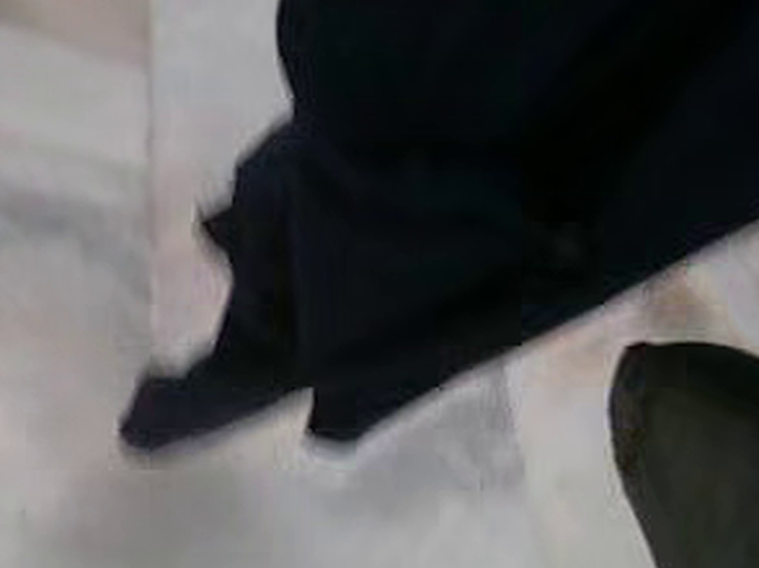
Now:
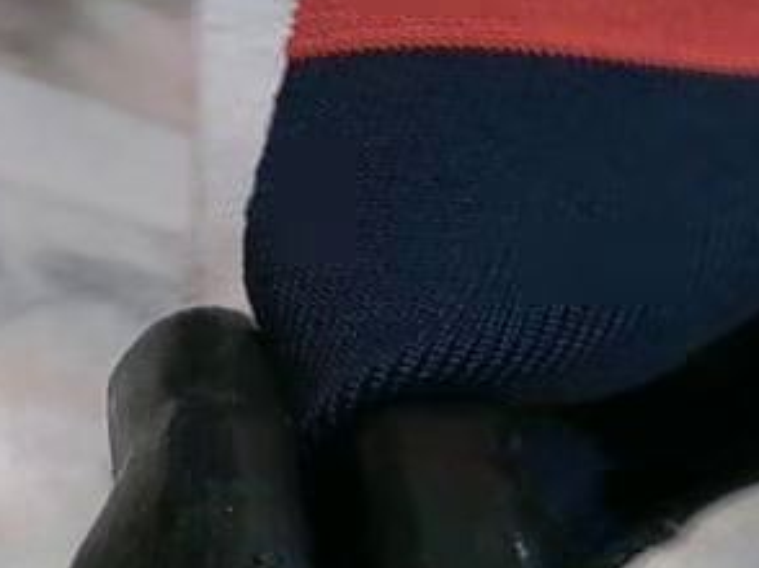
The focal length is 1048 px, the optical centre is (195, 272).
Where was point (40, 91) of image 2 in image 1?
out of view
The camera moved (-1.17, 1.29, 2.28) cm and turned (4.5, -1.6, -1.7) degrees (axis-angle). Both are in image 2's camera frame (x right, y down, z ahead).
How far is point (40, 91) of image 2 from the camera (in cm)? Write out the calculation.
In image 1: out of view, so can't triangulate
Depth by eye ~ 91.9 cm
